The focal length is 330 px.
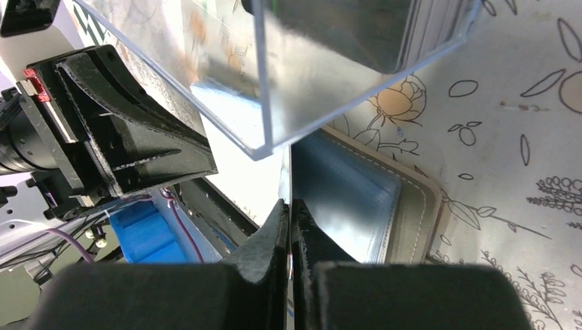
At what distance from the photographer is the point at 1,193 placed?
27.2 cm

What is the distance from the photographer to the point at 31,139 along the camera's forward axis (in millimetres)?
222

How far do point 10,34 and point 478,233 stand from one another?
10.39 inches

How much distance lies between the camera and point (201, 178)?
37.8cm

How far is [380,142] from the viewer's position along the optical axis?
0.119 metres

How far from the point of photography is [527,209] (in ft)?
0.288

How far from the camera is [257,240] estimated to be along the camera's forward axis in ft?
0.315

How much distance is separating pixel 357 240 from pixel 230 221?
20.3 cm

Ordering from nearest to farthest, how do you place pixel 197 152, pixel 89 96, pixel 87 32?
pixel 89 96 < pixel 197 152 < pixel 87 32

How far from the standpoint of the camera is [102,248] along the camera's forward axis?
126.0 centimetres

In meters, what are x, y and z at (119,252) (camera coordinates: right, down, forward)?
(-0.689, 0.352, 1.301)

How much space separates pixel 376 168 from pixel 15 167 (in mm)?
265

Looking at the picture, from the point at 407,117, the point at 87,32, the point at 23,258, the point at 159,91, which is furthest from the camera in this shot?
the point at 23,258

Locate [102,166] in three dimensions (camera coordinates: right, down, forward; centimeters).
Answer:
(-13.3, 0.1, 22.9)

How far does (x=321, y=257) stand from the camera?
0.083 meters

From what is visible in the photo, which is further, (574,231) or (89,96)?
(89,96)

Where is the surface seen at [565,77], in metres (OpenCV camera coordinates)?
(0.059, -0.019, 0.069)

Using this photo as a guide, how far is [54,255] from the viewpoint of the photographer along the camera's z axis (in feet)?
2.640

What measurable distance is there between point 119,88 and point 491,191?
23.1 cm

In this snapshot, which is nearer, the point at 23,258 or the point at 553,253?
the point at 553,253

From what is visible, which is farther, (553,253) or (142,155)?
(142,155)

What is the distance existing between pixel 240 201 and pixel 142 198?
2.207 ft
